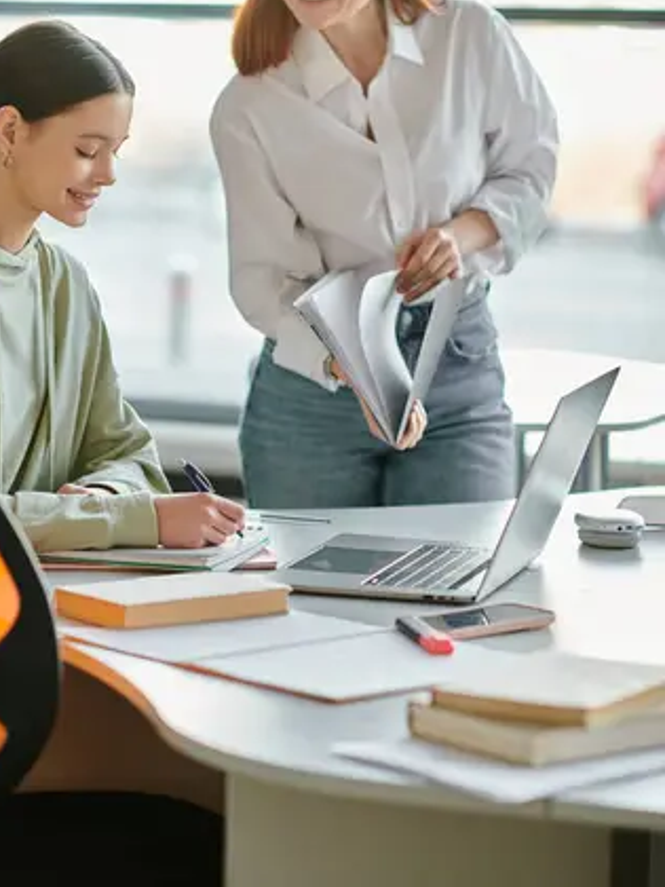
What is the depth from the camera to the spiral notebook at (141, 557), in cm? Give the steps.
Edges: (46, 564), (267, 533)
Physical size parallel to the image plane ≈ 21.2 cm
Apparent size = √((267 - 46)² + (564 - 533)²) = 223 px
Focal length ≈ 2720 px
Depth = focal length · physical size / apparent size = 2720 · 21.2 / 223 = 258.6 cm
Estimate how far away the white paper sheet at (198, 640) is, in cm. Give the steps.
Edges: (86, 645), (373, 627)
Physical size parallel to the image plane ≈ 24.7 cm
Apparent size = √((373 - 86)² + (645 - 627)²) = 288 px
Depth = focal length · physical size / apparent size = 2720 · 24.7 / 288 = 233.3 cm
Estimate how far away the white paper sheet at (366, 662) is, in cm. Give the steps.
Edges: (192, 666), (503, 652)
Physical size parallel to the image plane ≈ 25.5 cm
Apparent size = √((503 - 192)² + (666 - 652)²) = 311 px
Depth = focal length · physical size / apparent size = 2720 · 25.5 / 311 = 223.0 cm
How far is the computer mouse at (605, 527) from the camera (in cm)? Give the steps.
Edges: (577, 533), (644, 528)
Physical size parallel to the image plane ≈ 6.9 cm
Apparent size = √((644 - 577)² + (533 - 528)²) = 67 px
Depth = focal length · physical size / apparent size = 2720 · 6.9 / 67 = 280.1 cm
